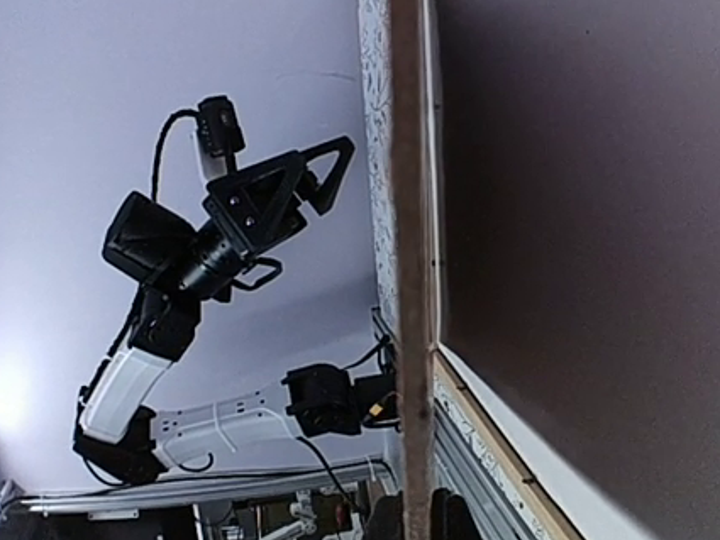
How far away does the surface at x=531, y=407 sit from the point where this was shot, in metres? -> 0.338 m
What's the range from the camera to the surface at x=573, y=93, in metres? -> 0.244 m
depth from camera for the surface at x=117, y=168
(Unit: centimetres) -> 81.0 cm
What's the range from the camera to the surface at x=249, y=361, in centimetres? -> 91.3 cm
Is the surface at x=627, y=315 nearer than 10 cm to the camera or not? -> no
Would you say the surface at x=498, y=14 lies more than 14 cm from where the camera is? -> yes
